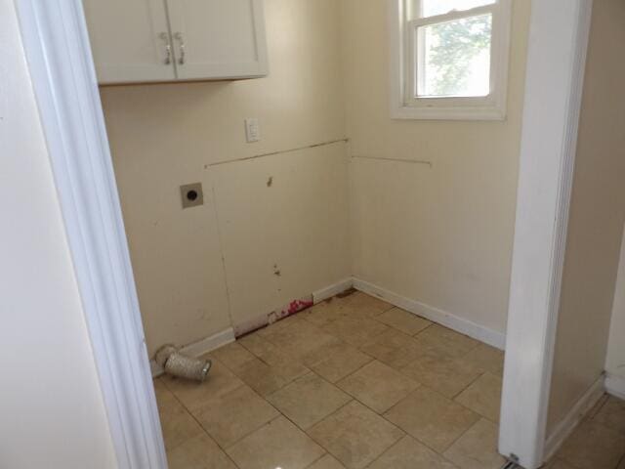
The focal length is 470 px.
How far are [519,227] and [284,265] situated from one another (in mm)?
1576

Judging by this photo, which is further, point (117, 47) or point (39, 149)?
point (117, 47)

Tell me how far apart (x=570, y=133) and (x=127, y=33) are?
1.52 m

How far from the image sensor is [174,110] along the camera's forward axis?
7.12 feet

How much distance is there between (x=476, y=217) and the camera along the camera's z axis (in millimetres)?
2355

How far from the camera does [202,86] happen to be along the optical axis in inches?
88.0

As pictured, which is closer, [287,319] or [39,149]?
[39,149]

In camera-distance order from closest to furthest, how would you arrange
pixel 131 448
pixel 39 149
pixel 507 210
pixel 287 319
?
pixel 39 149, pixel 131 448, pixel 507 210, pixel 287 319

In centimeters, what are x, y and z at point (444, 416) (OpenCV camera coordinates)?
(56, 77, 196)

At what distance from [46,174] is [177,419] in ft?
5.54

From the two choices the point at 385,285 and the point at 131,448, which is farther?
the point at 385,285

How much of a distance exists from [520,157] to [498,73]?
86cm

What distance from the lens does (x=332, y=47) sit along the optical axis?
2.71 meters

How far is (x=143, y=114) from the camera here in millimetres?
2086

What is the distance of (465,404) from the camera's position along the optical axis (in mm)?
2029

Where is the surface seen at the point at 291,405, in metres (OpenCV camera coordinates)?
(-0.09, 0.76, 2.10)

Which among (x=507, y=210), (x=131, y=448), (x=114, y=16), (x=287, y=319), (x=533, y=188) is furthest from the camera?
(x=287, y=319)

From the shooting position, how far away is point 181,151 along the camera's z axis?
2.23 metres

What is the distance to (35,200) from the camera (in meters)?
0.63

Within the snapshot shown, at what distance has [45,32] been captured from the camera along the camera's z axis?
0.59 m

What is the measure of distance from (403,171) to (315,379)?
4.02 ft

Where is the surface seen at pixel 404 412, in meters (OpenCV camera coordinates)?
(0.40, 0.76, 2.00)

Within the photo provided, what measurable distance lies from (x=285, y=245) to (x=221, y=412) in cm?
103
